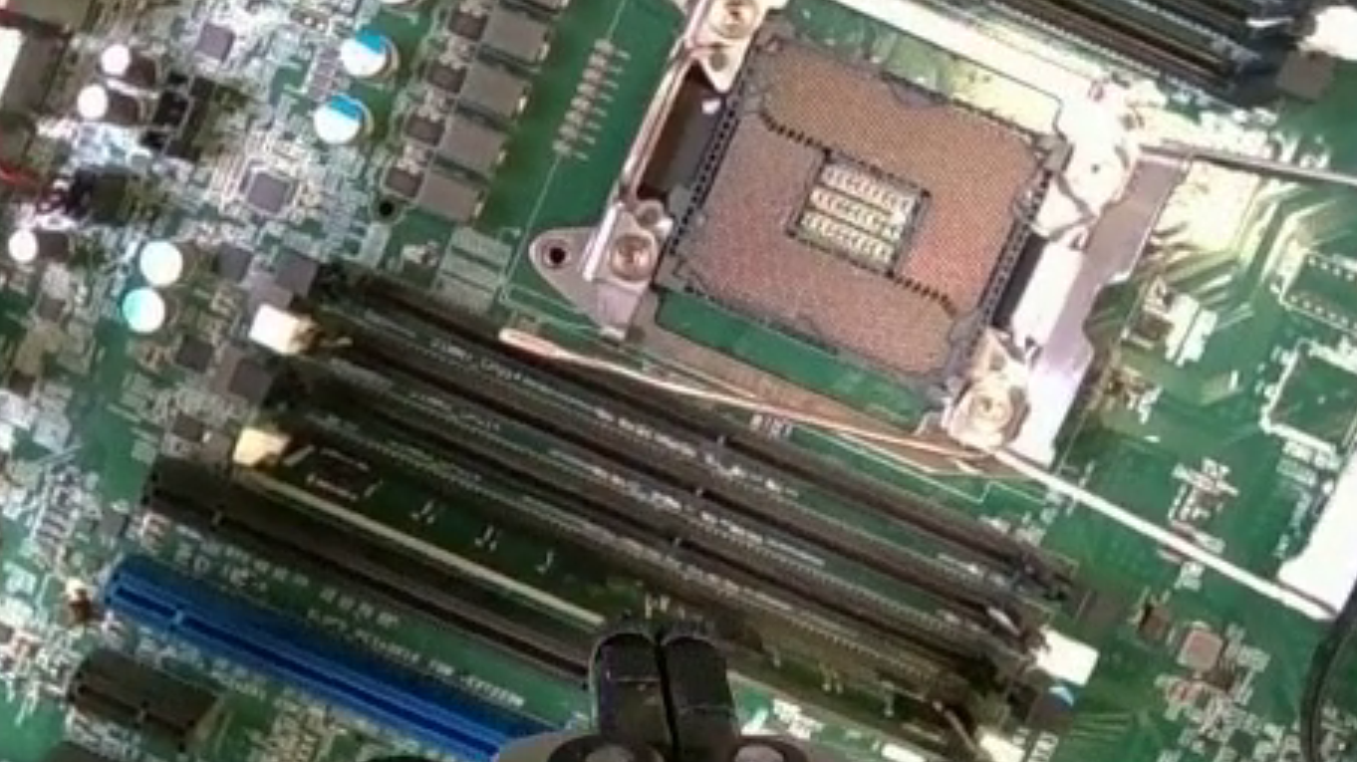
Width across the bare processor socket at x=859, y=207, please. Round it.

6 cm

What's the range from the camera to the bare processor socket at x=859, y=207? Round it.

21 cm

